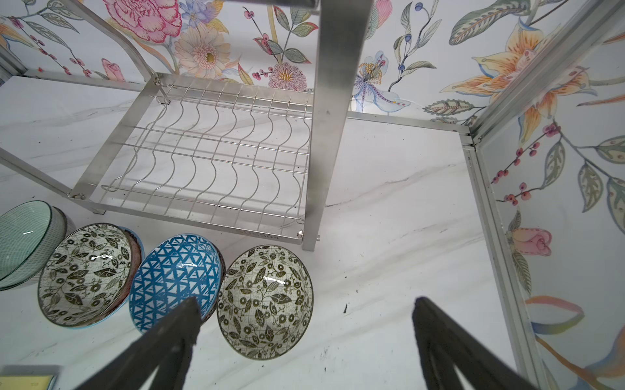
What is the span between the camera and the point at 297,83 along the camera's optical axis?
0.521 metres

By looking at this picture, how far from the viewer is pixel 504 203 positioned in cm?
44.6

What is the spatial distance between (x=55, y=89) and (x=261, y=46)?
0.528m

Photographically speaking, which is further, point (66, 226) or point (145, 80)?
point (145, 80)

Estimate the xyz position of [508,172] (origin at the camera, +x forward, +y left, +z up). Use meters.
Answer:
(0.445, -0.420, 0.023)

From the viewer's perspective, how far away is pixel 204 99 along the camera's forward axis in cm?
49.2

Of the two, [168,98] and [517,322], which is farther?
[168,98]

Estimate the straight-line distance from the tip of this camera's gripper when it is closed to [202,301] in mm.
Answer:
257

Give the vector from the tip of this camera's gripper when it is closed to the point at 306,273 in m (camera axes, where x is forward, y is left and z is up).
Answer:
(0.186, -0.004, -0.057)

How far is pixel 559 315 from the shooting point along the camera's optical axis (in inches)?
12.92

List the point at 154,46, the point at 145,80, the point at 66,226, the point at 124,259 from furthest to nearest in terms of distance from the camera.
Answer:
the point at 154,46
the point at 145,80
the point at 66,226
the point at 124,259

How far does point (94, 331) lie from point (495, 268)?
2.048 feet

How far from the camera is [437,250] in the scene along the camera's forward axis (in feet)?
1.219

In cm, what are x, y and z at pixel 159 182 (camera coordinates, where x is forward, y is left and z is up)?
(41.9, 27.7, 0.3)

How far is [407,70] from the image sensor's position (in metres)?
0.459

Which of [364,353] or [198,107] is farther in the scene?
[198,107]

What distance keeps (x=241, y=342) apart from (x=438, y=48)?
553mm

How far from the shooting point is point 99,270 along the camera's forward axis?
32.8 cm

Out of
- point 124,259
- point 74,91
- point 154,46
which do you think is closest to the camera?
point 124,259

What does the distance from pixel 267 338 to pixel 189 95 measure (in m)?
0.476

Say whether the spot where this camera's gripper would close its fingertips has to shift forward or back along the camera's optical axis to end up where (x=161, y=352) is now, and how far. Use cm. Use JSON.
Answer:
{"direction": "back", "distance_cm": 2.3}

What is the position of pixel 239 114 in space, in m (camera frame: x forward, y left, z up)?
(0.500, 0.148, 0.150)

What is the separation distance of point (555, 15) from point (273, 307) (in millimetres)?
596

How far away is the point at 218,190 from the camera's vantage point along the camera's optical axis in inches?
16.14

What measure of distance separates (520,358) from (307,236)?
1.243ft

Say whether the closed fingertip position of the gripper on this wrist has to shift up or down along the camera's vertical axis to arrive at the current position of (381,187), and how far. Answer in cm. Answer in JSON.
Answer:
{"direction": "up", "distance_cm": 4.5}

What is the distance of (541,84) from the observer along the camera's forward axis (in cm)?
39.2
